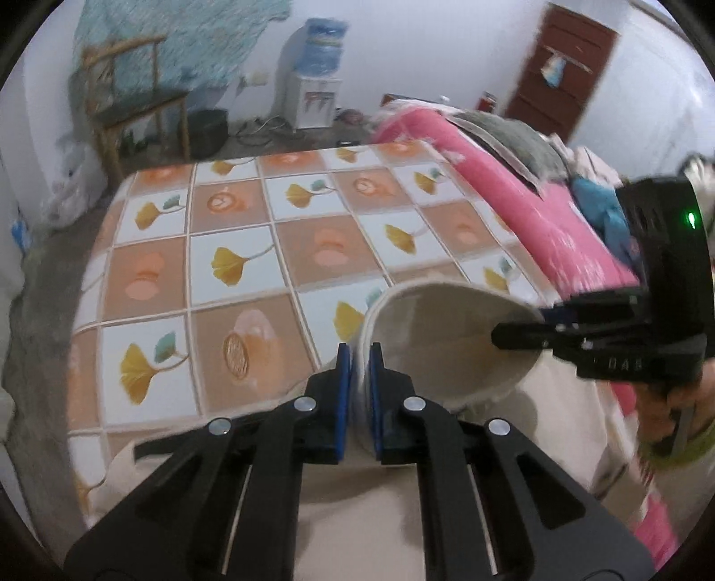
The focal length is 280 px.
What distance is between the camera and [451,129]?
0.52 meters

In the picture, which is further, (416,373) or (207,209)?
(207,209)

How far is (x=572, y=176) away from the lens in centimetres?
67.8

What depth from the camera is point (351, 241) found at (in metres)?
0.31

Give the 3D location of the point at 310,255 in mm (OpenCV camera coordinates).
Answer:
(-51, -31, 283)

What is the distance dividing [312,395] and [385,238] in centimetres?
25.9

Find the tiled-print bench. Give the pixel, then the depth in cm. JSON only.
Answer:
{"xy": [233, 250], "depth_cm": 26.3}

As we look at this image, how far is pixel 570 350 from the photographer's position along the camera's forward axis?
113 millimetres

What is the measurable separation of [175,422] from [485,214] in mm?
468

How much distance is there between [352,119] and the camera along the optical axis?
169.8 centimetres

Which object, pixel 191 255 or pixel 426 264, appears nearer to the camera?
pixel 191 255

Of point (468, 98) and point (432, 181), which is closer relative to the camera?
point (432, 181)

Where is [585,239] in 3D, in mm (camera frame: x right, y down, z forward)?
(494, -100, 443)

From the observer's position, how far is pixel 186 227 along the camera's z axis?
264mm

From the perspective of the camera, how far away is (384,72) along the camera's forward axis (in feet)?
4.86

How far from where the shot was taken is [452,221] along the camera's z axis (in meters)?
0.37

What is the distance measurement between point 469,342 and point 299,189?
28.4cm

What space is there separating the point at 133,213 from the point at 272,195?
19.0 cm
